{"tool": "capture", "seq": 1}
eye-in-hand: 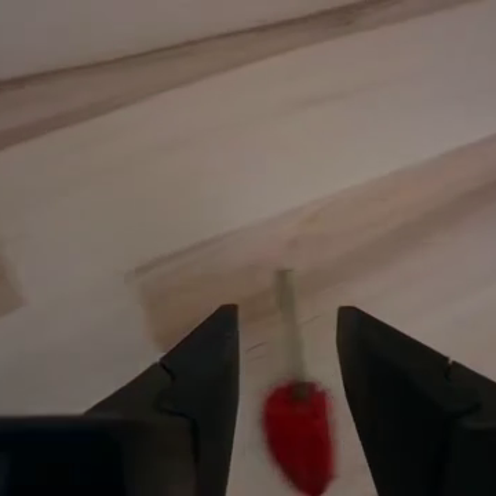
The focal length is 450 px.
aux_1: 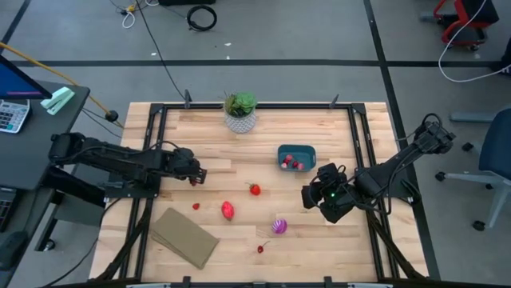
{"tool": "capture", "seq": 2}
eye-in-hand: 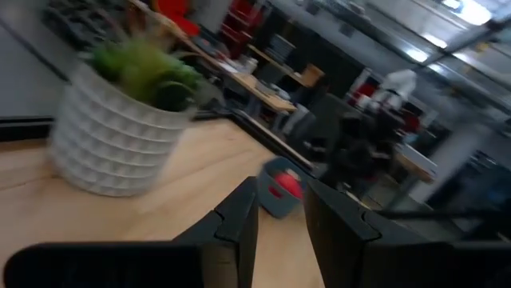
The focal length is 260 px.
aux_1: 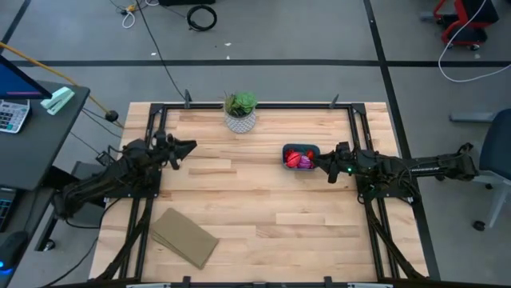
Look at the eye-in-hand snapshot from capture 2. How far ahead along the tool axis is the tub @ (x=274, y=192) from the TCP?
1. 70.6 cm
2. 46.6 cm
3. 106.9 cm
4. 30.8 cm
4. 30.8 cm
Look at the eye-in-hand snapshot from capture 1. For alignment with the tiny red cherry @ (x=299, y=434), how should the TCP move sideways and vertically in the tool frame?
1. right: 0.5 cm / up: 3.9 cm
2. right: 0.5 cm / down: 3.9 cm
2. right: 0.5 cm / down: 3.9 cm
